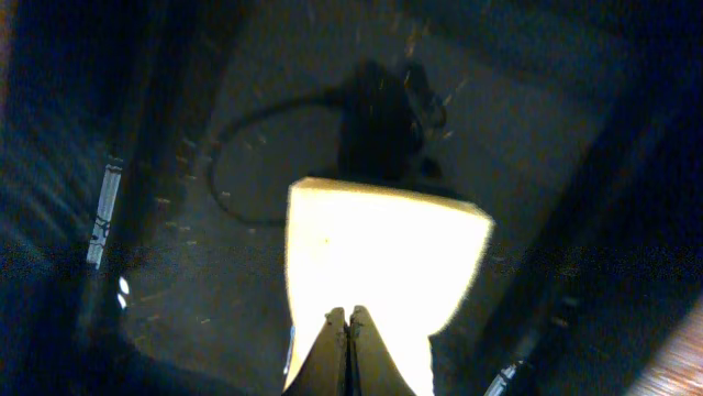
Q: I want to know how far point (x=637, y=31) is from the camera. In cm, please. Roughly is fine. Write numbers in words.
A: eleven centimetres
Q: depth check: point (x=633, y=173) beyond point (x=178, y=296)? Write 1 for yes and 0 for no.
A: 0
Q: depth from camera for point (x=93, y=286)
In cm, please. Roughly is fine. Write numbers in words.
A: fifteen centimetres
Q: At what distance from the camera does point (x=80, y=277) appear (cm)? Roughly is fine. Write numbers in words.
A: fifteen centimetres
Q: Tell me the distance from the viewpoint to point (x=510, y=180). In cm, please. Roughly is fine. Write numbers in words.
A: thirteen centimetres
Q: Point (x=654, y=53) is how far from the camera (cm)? Roughly is fine. Write numbers in words.
A: eleven centimetres
Q: Estimate, in the real 3D scene, the distance from point (x=178, y=296) to point (x=510, y=180). In cm, please. Roughly is fine. Write numbers in words.
A: fourteen centimetres
